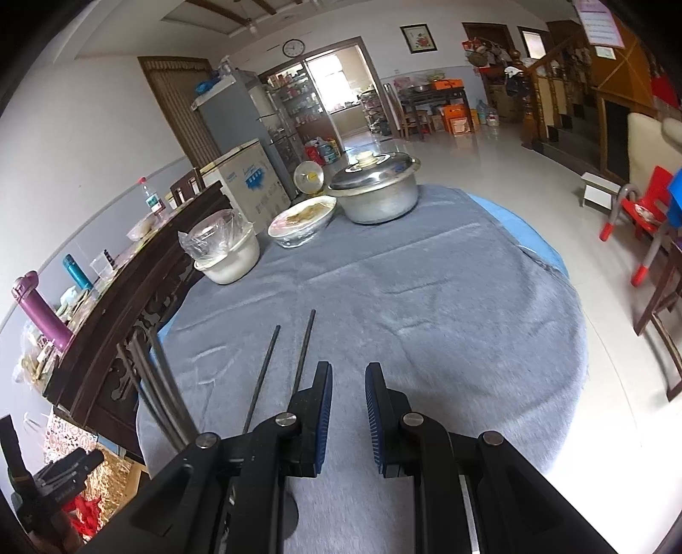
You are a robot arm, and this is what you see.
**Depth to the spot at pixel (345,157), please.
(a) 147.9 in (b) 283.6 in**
(a)

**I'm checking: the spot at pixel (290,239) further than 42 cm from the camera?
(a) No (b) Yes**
(b)

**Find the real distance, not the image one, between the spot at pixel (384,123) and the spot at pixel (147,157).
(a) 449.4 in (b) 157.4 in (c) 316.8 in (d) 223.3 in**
(b)

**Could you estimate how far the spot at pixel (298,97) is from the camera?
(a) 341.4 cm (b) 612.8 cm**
(a)

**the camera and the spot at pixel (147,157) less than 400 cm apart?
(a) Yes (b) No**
(a)

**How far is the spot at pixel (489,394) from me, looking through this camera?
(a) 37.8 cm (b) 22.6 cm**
(b)

